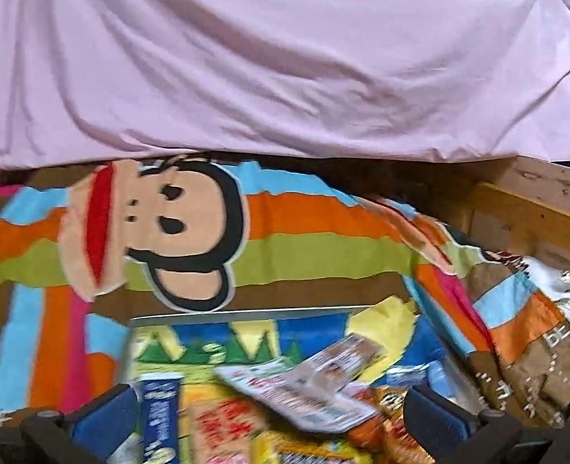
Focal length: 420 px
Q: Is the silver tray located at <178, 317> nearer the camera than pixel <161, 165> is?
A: yes
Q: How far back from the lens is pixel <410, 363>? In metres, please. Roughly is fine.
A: 0.45 metres
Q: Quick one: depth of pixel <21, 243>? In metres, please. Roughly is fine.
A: 0.51 metres
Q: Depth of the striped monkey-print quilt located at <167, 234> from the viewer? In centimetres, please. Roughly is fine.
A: 58 centimetres
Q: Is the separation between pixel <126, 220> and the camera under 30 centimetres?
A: no
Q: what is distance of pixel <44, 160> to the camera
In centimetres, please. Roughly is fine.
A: 67 centimetres
